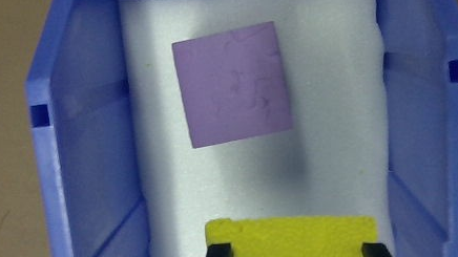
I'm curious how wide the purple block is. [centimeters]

Approx. 5.6 cm.

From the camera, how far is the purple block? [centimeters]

Approx. 25.9 cm.

